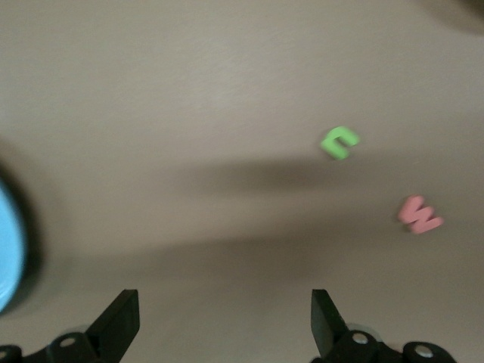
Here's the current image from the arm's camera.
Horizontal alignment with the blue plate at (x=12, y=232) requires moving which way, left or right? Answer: Left.
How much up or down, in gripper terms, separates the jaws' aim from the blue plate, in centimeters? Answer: 0.9 centimeters up.
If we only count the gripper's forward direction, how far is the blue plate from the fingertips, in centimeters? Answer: About 10.4 centimeters.
